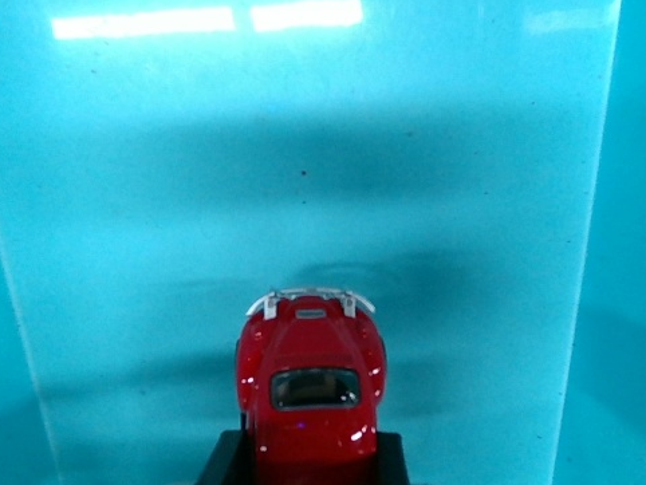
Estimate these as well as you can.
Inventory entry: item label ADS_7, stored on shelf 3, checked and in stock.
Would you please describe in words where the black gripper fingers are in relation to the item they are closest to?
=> The black gripper fingers are on either side of the red toy car.
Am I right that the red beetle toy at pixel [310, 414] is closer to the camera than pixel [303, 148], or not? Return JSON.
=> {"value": true}
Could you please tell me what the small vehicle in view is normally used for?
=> It is normally used for play or for display as a collectible.
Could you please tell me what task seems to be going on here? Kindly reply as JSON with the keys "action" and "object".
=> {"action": "gripping", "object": "toy car"}
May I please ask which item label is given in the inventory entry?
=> The item label given in the inventory entry is ADS_7.
